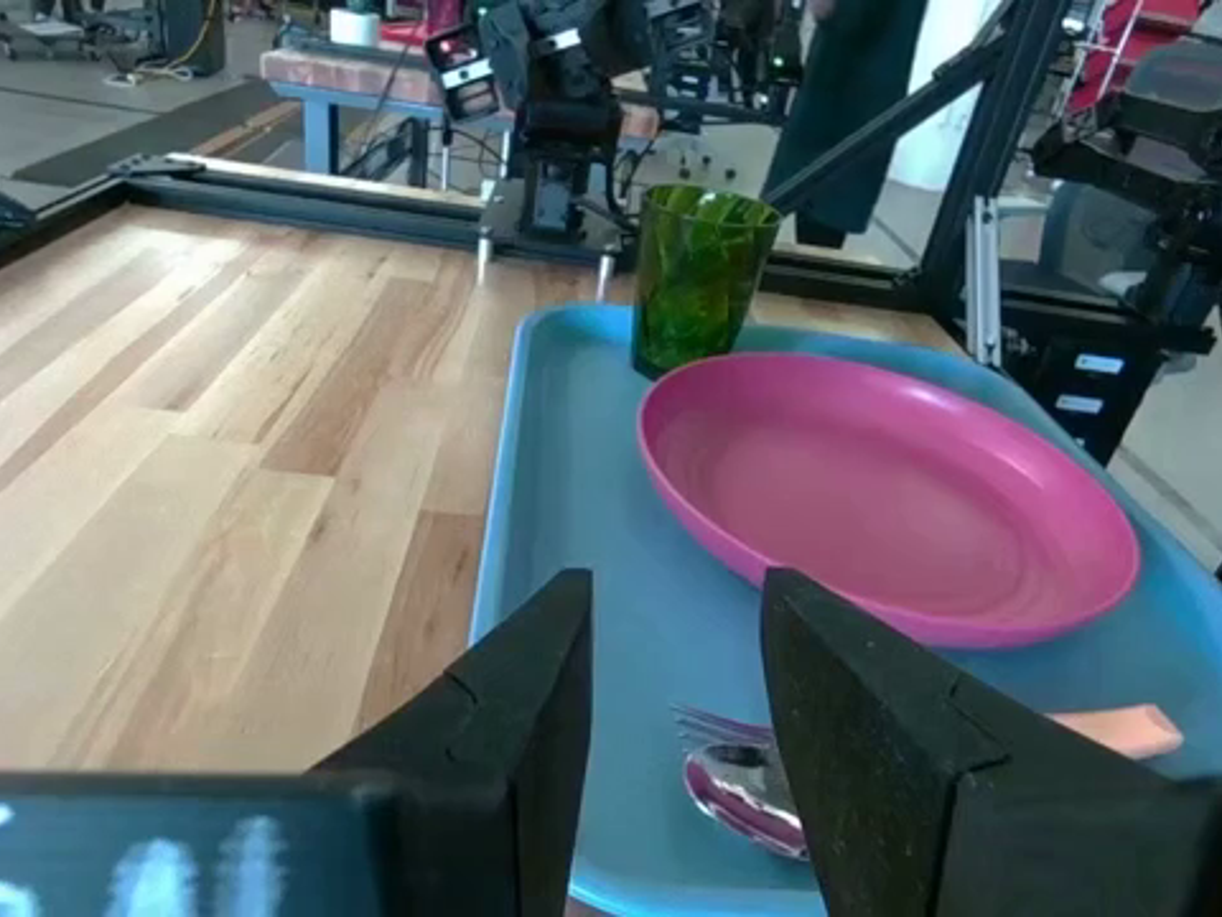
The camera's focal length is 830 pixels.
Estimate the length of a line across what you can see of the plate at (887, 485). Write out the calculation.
Actual size ≈ 23.7 cm
Opposite edges: (639, 413), (1132, 583)
Size in the image = √((1132 - 639)² + (583 - 413)²) = 521 px
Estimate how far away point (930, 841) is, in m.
0.06
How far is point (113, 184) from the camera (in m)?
0.69
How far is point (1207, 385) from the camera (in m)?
3.45
